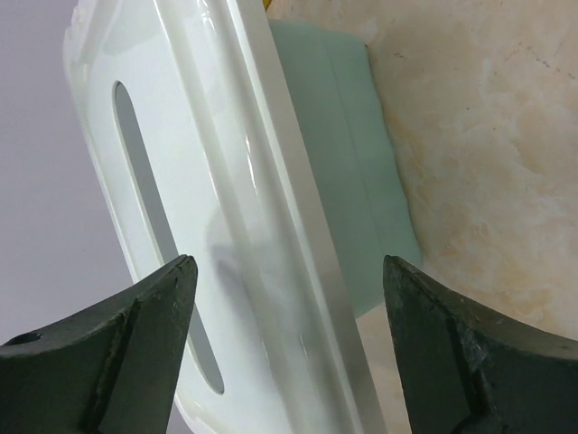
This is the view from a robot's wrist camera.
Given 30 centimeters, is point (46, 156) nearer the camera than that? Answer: No.
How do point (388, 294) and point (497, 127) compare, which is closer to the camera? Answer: point (388, 294)
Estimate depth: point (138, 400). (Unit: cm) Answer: 9.4
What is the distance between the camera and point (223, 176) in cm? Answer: 13.8
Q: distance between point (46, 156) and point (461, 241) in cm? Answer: 60.5
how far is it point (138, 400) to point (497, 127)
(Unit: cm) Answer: 19.7
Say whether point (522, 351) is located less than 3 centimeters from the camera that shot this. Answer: No.
